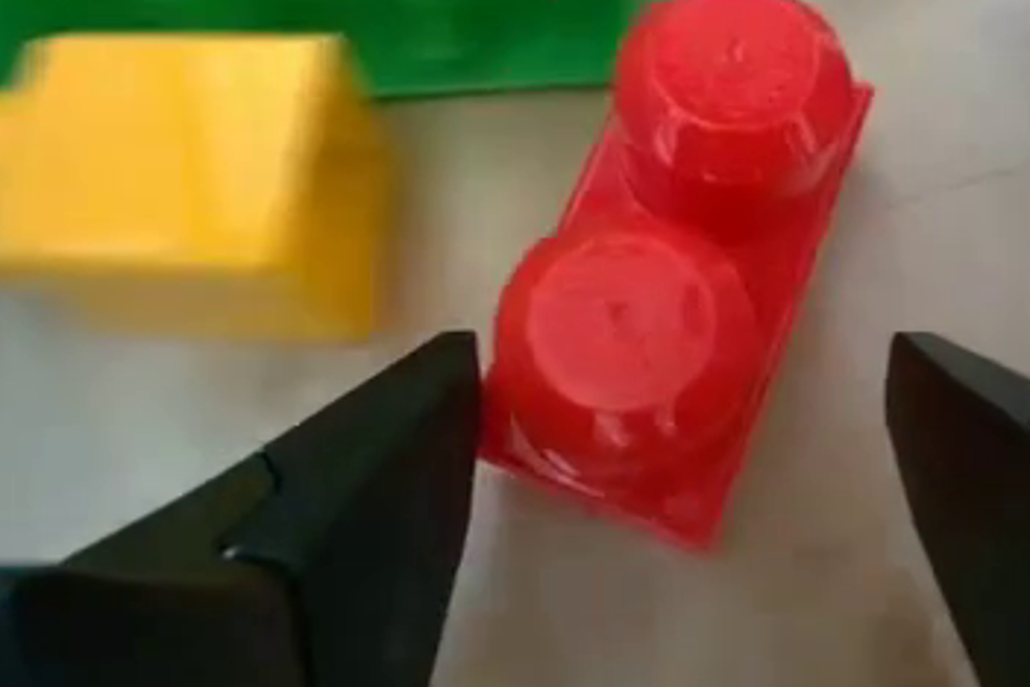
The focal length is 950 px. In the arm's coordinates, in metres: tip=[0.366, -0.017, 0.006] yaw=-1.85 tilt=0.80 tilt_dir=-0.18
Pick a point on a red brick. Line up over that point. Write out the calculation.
Red brick: pixel (679, 259)
Spot straight below the gripper: (698, 377)
Error right in the image: about -0.001 m
Error up in the image: about 0.007 m
Image right, in the arm's axes = (cos(yaw), sin(yaw)) = (cos(-1.85), sin(-1.85)) = (-0.276, -0.961)
Image up, in the arm's axes = (-sin(yaw), cos(yaw)) = (0.961, -0.276)
Move = error right * image right + error up * image up = -0.001 * (-0.276, -0.961) + 0.007 * (0.961, -0.276) = (0.007, -0.001) m
Target = tip + move = (0.366, -0.017) + (0.007, -0.001) = (0.373, -0.018) m
Distance to move = sqrt(0.007^2 + (-0.001)^2) = 0.007 m
Already lined up (within 0.02 m)? 0.007 < 0.02, so yes
